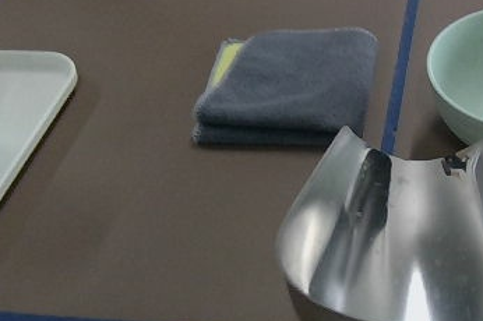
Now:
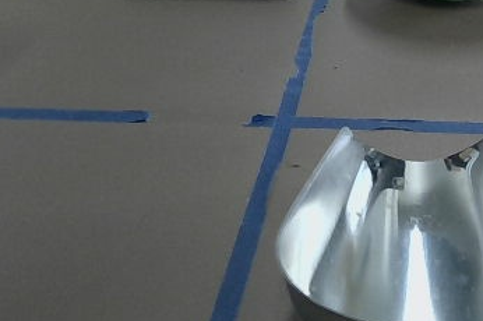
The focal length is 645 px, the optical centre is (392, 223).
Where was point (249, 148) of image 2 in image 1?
out of view
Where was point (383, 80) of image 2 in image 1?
hidden
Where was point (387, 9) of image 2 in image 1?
hidden
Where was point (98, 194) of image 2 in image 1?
out of view
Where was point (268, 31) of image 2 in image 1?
hidden
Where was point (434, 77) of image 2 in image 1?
out of view
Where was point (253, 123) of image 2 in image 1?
out of view
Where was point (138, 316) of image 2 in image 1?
out of view
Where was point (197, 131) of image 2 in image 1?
out of view
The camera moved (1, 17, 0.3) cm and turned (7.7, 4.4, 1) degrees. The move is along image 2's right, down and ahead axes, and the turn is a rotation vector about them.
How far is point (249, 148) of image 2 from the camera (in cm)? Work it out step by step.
In image 1: out of view, so can't triangulate
Estimated depth ≈ 32.3 cm
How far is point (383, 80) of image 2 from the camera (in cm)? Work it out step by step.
In image 1: hidden, so can't triangulate
Estimated depth ≈ 37.3 cm
